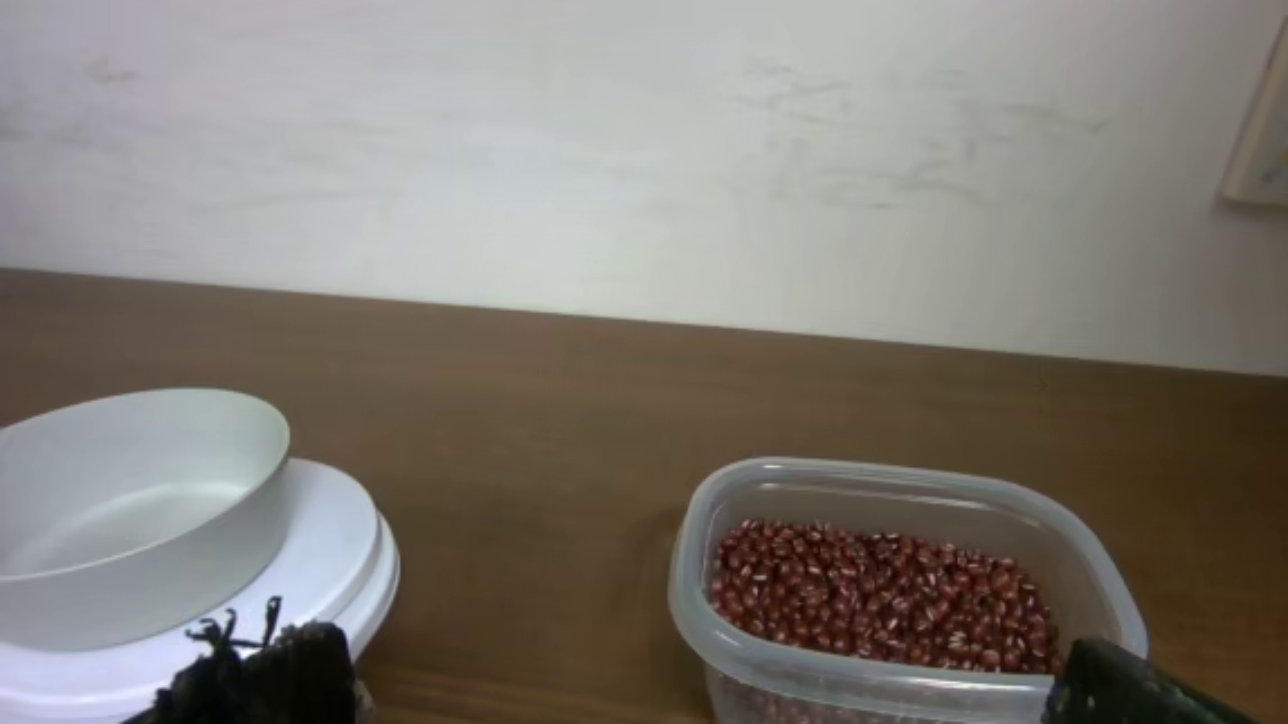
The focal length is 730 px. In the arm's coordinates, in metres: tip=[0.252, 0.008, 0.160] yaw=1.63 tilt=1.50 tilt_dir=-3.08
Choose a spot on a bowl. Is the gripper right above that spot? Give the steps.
Bowl: pixel (142, 504)
Going straight down, the gripper lands: below the image
Gap right in the image ≈ -0.245 m
Gap up in the image ≈ 0.185 m
Image right, in the arm's axes = (cos(yaw), sin(yaw)) = (cos(1.63), sin(1.63)) = (-0.059, 0.998)
Image up, in the arm's axes = (-sin(yaw), cos(yaw)) = (-0.998, -0.059)
Move = gap right × image right + gap up × image up = -0.245 × (-0.059, 0.998) + 0.185 × (-0.998, -0.059) = (-0.170, -0.255) m
Goal = tip + move = (0.252, 0.008) + (-0.170, -0.255) = (0.082, -0.247) m
Length of the move = √((-0.170)² + (-0.255)²) = 0.306 m
Lined up (within 0.02 m)? 0.306 ≥ 0.02, so no
